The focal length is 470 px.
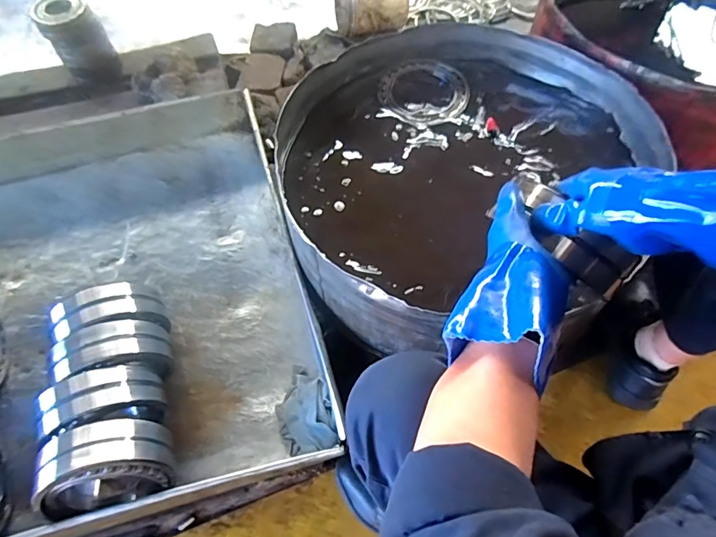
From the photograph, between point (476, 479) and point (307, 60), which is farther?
point (307, 60)

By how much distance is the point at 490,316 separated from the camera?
1.272 ft

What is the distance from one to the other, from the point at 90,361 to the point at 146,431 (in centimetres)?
12.8

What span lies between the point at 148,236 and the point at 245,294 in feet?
0.78

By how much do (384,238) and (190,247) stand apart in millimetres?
416

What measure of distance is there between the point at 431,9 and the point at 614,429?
1192 millimetres

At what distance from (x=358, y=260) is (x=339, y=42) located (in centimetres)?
85.0

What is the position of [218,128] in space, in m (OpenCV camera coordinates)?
(-0.291, -0.294, 0.993)

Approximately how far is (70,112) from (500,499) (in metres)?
1.19

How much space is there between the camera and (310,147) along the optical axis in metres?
0.76

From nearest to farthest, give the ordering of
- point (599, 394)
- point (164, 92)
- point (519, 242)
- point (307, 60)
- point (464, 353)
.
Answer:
point (464, 353) < point (519, 242) < point (599, 394) < point (164, 92) < point (307, 60)

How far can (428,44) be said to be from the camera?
82.6cm

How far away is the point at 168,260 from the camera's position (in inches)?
34.74

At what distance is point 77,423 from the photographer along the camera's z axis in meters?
0.61

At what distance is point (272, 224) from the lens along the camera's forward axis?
0.90 m

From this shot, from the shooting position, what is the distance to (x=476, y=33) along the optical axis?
81.3 cm

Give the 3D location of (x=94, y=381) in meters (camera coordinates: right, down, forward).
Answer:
(-0.352, 0.151, 0.635)

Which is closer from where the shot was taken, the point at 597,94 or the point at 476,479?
the point at 476,479

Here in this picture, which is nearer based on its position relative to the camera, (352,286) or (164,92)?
(352,286)

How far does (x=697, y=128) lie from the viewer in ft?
2.44

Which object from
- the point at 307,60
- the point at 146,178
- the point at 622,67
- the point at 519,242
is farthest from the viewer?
the point at 307,60

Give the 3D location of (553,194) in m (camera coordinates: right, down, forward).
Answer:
(0.197, -0.074, 0.479)

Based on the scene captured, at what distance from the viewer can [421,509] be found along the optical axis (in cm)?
29.3
